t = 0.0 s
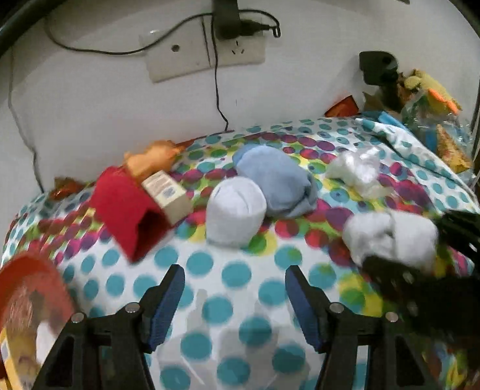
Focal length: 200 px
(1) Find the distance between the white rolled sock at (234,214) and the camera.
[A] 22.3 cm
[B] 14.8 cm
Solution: [B]
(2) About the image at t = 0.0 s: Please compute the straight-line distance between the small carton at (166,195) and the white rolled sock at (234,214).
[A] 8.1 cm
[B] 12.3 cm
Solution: [A]
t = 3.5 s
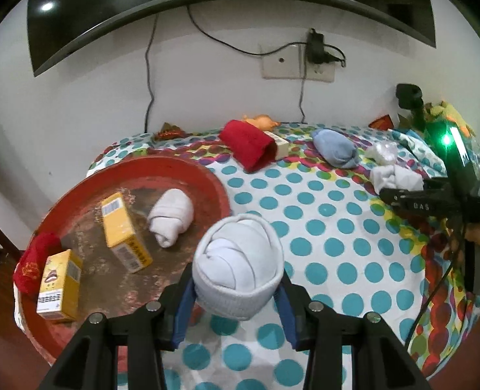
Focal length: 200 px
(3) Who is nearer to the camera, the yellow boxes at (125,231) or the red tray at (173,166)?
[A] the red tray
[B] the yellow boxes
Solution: [B]
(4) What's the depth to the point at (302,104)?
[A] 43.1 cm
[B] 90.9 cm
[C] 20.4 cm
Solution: [A]
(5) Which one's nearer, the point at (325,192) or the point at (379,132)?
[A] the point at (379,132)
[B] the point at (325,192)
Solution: [B]
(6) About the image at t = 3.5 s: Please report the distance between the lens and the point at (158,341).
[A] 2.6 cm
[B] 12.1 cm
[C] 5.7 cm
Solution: [C]
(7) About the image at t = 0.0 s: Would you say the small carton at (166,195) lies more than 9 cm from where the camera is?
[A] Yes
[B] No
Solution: [A]
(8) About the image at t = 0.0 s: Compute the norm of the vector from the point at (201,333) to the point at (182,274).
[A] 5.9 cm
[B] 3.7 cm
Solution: [A]
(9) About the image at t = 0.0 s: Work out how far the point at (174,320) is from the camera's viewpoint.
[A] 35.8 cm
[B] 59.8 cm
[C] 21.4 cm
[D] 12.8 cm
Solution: [D]
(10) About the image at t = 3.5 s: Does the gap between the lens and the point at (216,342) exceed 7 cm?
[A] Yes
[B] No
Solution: [A]
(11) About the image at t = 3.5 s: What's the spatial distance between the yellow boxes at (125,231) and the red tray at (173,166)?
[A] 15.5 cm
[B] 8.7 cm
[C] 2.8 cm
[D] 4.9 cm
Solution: [A]
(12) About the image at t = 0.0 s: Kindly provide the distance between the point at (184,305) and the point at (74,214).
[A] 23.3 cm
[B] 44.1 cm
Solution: [A]
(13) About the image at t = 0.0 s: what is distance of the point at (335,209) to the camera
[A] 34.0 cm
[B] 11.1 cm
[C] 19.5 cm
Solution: [C]
